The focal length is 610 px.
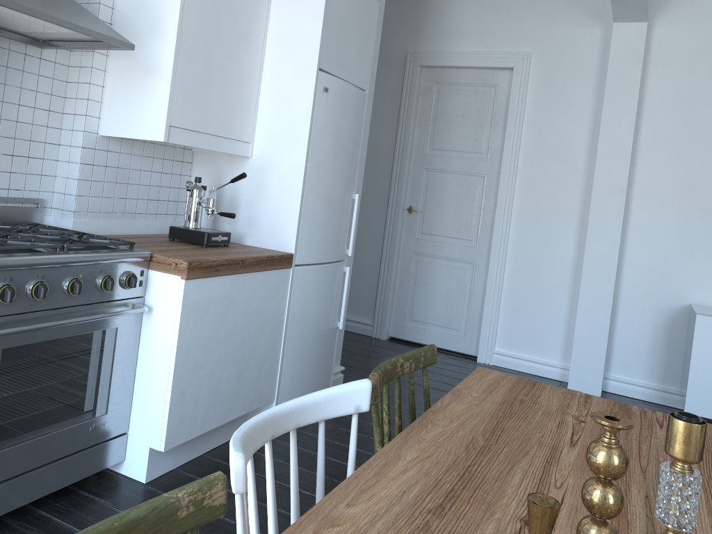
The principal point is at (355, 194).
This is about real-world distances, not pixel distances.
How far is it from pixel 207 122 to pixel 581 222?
3017 millimetres

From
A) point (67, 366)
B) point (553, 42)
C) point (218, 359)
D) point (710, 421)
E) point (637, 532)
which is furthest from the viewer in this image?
point (553, 42)

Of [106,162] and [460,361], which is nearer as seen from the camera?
[106,162]

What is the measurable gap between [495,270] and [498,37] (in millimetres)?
1870

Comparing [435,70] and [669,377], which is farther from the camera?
[435,70]

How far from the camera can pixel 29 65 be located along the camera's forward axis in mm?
2566

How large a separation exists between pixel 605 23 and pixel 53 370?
14.0ft

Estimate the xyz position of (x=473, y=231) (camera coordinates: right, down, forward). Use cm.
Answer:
(96, 31, 500)

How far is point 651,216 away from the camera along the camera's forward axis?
4.40 m

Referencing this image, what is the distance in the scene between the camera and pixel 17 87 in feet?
8.30

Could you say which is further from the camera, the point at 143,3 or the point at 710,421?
the point at 710,421

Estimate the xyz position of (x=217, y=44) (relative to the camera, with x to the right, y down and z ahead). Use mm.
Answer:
(-641, -689, 2828)

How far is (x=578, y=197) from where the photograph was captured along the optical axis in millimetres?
4618

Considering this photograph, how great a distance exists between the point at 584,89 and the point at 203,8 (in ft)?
10.1

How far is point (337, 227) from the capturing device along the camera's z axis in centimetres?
339

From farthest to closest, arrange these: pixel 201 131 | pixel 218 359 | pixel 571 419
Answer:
1. pixel 201 131
2. pixel 218 359
3. pixel 571 419

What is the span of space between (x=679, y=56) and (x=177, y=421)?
4.06 meters

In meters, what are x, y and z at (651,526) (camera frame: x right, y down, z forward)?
(0.51, 0.57, 1.06)

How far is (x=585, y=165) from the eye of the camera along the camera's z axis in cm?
461

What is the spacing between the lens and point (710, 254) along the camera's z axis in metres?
4.23

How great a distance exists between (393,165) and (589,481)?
14.6ft

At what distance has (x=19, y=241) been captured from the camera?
206 centimetres

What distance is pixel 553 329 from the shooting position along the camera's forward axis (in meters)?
4.65
